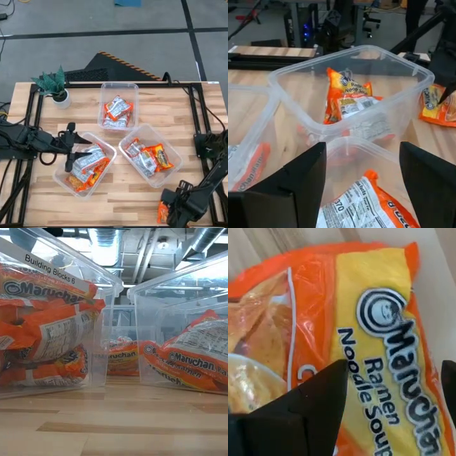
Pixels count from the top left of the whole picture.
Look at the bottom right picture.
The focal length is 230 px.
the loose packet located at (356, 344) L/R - left
